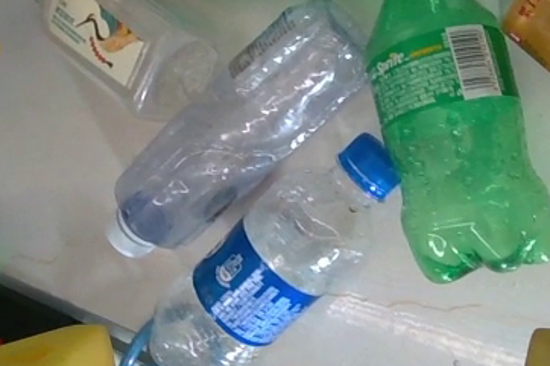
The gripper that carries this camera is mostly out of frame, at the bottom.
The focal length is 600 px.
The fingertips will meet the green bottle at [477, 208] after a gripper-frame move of 6.1 cm right, 5.3 cm down and 12.6 cm forward.
